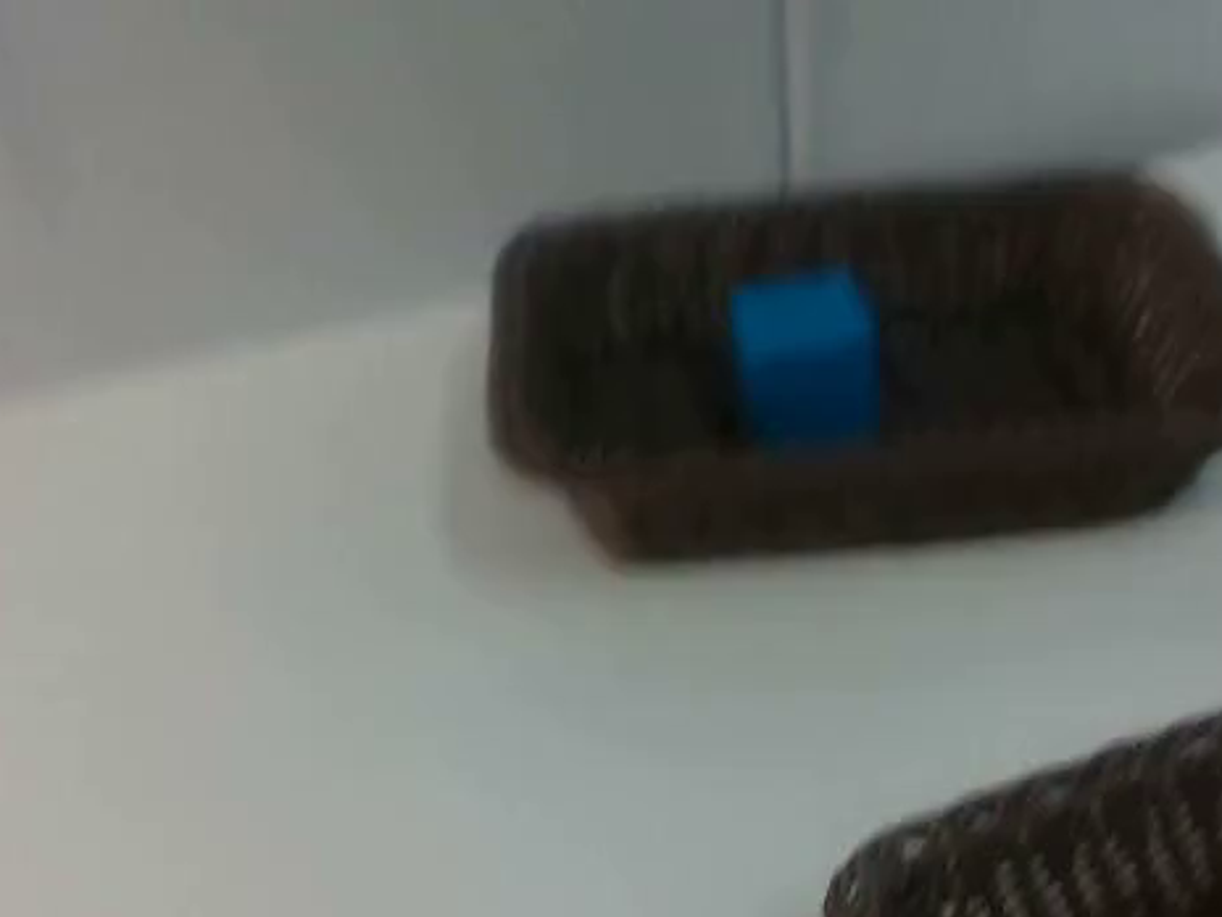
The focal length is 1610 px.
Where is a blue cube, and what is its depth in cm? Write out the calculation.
Pixel: (807, 357)
Edge pixels: (738, 369), (874, 352)
Size in pixels = √((874 - 738)² + (369 - 352)²) = 137 px
True size ≈ 5.3 cm
Depth = focal length · true size / size in pixels = 1610 · 5.3 / 137 = 62.3 cm
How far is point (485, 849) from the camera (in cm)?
53.4
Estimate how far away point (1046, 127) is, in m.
0.842
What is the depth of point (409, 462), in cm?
69.3
